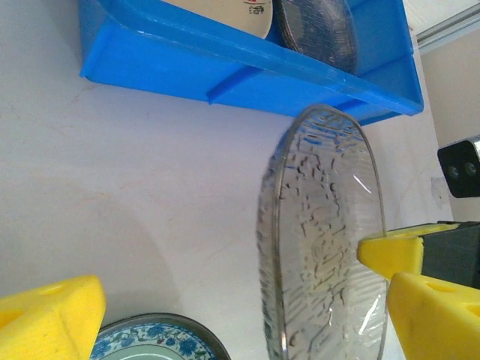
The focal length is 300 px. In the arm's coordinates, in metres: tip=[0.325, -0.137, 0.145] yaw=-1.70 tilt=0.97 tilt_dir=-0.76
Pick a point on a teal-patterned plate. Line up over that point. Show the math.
Teal-patterned plate: at (166, 337)
Spot straight below the gripper: (116, 278)
Error right in the image ≈ 0.033 m
Error up in the image ≈ -0.037 m
Image right, in the arm's axes = (cos(yaw), sin(yaw)) = (cos(-1.70), sin(-1.70)) = (-0.129, -0.992)
Image up, in the arm's axes = (-sin(yaw), cos(yaw)) = (0.992, -0.129)
Move = error right × image right + error up × image up = 0.033 × (-0.129, -0.992) + (-0.037) × (0.992, -0.129) = (-0.041, -0.028) m
Target = tip + move = (0.325, -0.137) + (-0.041, -0.028) = (0.284, -0.165) m
Length of the move = √((-0.041)² + (-0.028)²) = 0.050 m
Lined up already (within 0.02 m)? 0.050 ≥ 0.02, so no
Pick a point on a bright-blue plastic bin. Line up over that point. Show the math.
Bright-blue plastic bin: at (193, 69)
Spot straight below the gripper: (116, 278)
Error right in the image ≈ 0.018 m
Error up in the image ≈ 0.130 m
Image right, in the arm's axes = (cos(yaw), sin(yaw)) = (cos(-1.70), sin(-1.70)) = (-0.129, -0.992)
Image up, in the arm's axes = (-sin(yaw), cos(yaw)) = (0.992, -0.129)
Move = error right × image right + error up × image up = 0.018 × (-0.129, -0.992) + 0.130 × (0.992, -0.129) = (0.127, -0.035) m
Target = tip + move = (0.325, -0.137) + (0.127, -0.035) = (0.452, -0.172) m
Length of the move = √(0.127² + (-0.035)²) = 0.132 m
Lined up already (within 0.02 m)? 0.132 ≥ 0.02, so no
